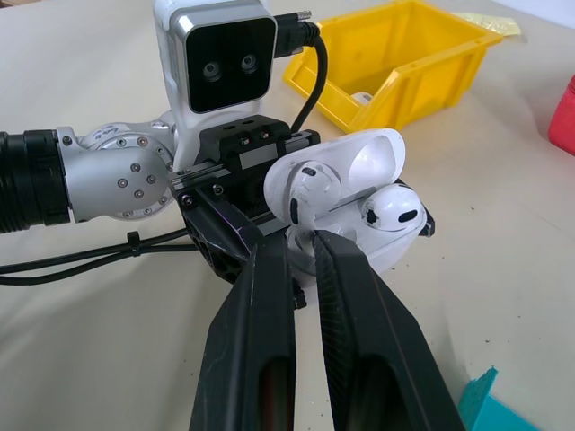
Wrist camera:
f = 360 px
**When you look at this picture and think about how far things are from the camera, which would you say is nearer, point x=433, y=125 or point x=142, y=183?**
Point x=142, y=183 is nearer the lens.

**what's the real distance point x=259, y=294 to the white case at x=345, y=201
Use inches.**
~2.6 inches

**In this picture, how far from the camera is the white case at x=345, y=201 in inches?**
I'd say 4.9 inches.

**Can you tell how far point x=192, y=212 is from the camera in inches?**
Looks like 6.1 inches.

